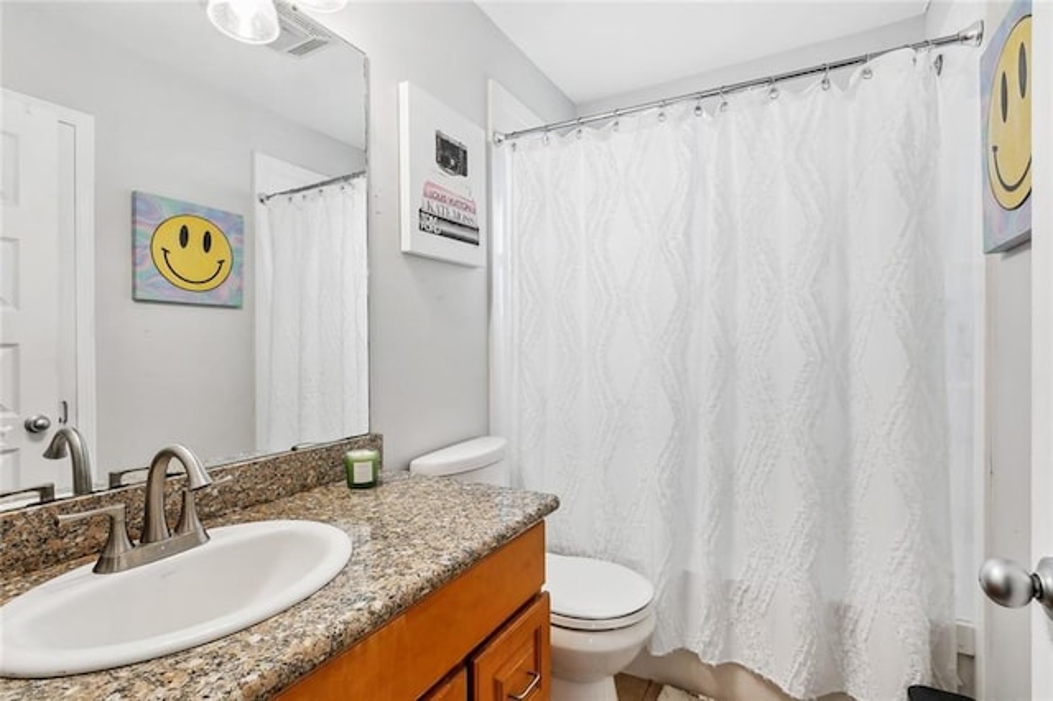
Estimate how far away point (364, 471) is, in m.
1.23
